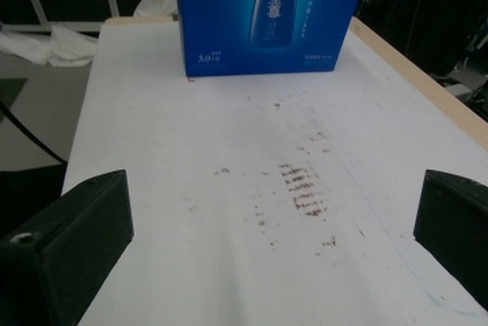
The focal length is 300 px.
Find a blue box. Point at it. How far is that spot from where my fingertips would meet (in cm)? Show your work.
Where the fingertips would meet: pixel (269, 179), depth ≈ 11.2 cm
Blue box: pixel (247, 37), depth ≈ 41.9 cm
Forward = object depth - fingertip depth = 41.9 - 11.2 = 30.7 cm
Right of the fingertips ≈ -0.7 cm
Down from the fingertips ≈ -18.5 cm
Straight-line distance = sqrt(forward^2 + right^2 + down^2) = sqrt(30.7^2 + (-0.7)^2 + (-18.5)^2) = 35.9 cm
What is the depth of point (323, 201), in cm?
30.1
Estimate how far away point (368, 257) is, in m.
0.261
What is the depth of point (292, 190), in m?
0.308
